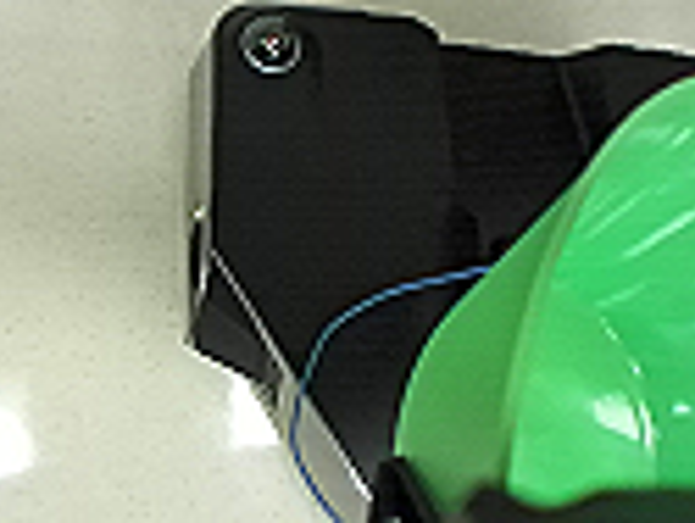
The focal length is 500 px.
<question>Estimate the distance between the camera and the translucent bright-green bowl at pixel x=636, y=319.</question>
<answer>7.7 inches</answer>
<question>Checking: how far is point x=558, y=275 from the translucent bright-green bowl at pixel x=636, y=319?</question>
<answer>1.4 inches</answer>
<question>Which is closer to the camera if you compare point x=308, y=369 and point x=558, y=275?</question>
<answer>Point x=558, y=275</answer>
<question>Which is the more distant of point x=325, y=108 and point x=564, y=80?</question>
<answer>Point x=564, y=80</answer>
